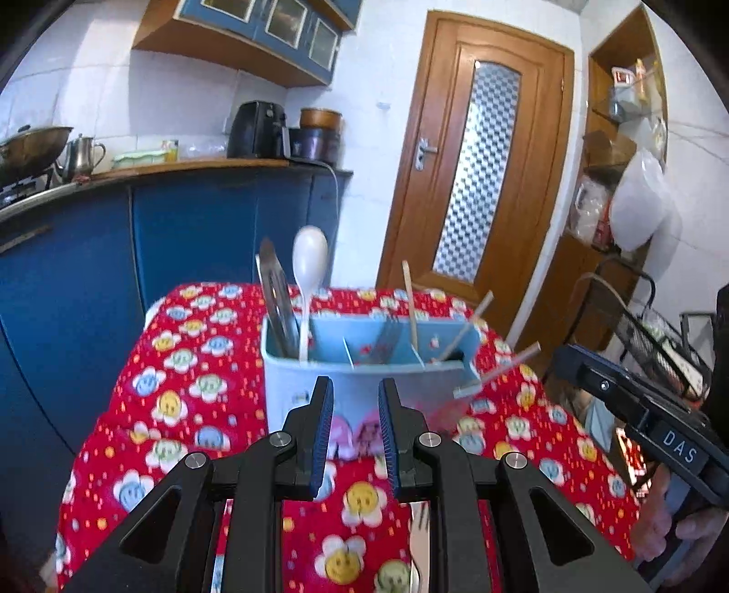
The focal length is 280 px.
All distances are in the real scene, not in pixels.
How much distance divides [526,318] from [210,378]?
5.041 ft

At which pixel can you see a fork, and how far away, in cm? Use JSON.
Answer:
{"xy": [387, 332], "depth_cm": 24.6}

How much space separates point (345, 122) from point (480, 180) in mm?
817

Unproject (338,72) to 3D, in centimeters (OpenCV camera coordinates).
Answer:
(-11.5, -139.9, 119.9)

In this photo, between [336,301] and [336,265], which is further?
[336,265]

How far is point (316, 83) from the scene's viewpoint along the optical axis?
120.2 centimetres

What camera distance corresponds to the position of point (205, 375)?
0.901ft

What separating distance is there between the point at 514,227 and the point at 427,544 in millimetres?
1516

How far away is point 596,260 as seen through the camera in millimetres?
769

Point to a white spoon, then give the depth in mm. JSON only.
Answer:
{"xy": [310, 255], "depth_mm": 214}

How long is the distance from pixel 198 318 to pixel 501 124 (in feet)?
5.13

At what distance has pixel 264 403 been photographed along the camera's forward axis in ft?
0.87

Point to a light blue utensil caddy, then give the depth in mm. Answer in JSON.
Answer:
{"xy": [296, 378], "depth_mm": 176}

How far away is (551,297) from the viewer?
1124mm

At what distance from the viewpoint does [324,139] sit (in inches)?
48.24

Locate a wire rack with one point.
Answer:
(660,329)

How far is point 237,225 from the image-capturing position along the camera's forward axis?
0.81m

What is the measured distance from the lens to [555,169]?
1.07m

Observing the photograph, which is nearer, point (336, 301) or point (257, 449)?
point (257, 449)

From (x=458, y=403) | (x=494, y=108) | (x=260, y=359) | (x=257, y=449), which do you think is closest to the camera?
(x=257, y=449)

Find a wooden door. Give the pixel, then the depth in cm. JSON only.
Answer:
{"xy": [479, 182], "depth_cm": 126.9}

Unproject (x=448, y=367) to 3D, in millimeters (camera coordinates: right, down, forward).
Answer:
(65, 40, 196)

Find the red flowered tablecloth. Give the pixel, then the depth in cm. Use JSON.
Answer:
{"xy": [182, 388], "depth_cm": 24.8}
